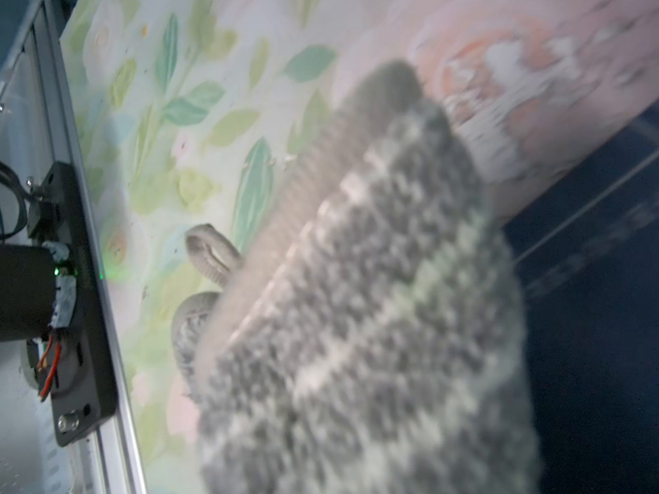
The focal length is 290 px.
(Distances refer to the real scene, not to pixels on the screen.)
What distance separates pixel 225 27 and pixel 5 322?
215mm

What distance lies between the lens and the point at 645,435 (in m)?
0.069

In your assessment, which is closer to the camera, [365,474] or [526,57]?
[365,474]

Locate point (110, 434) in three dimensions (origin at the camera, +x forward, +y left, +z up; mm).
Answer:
(186, 141, -112)

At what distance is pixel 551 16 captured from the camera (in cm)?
8.8

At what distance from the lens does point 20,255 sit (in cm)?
19.1

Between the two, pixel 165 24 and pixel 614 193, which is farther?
pixel 165 24

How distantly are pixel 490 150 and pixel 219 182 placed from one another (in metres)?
0.127

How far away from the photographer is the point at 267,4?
0.487ft

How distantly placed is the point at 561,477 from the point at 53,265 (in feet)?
0.933

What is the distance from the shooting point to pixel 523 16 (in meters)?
0.091

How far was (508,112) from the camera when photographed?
0.091m

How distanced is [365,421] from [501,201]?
7.2 cm

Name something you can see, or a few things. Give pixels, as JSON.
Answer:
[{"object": "grey checked cloth", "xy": [365, 302]}]

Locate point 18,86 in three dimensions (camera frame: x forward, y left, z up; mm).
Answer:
(324, 342, 164)

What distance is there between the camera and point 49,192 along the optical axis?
238 millimetres

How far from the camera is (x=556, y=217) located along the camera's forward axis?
8.2cm

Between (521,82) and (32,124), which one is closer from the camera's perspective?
(521,82)
